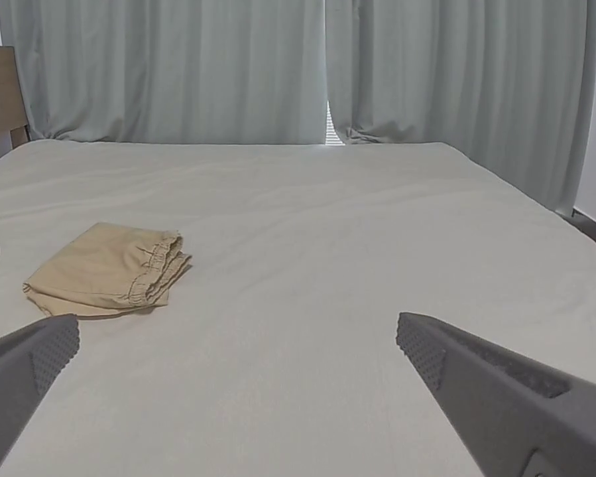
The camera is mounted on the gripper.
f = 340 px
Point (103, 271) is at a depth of 53.7 centimeters.
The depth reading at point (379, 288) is 60.8 centimeters.
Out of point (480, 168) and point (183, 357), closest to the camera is point (183, 357).
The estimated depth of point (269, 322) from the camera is 52.5 centimeters.
